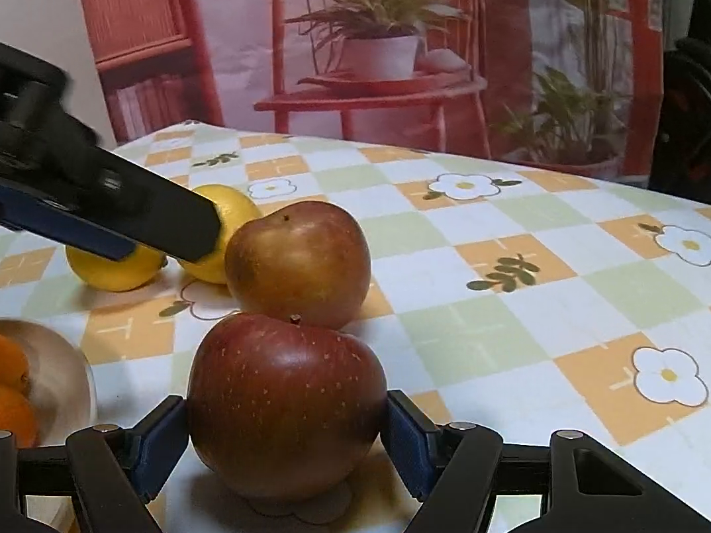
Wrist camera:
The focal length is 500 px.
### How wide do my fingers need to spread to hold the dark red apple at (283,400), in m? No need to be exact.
Best guess: 0.05m.

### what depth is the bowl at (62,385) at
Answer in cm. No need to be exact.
Roughly 21cm.

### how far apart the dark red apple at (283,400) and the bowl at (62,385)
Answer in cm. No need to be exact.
The distance is about 14cm.

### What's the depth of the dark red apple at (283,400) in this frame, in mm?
Somewhere near 115mm.

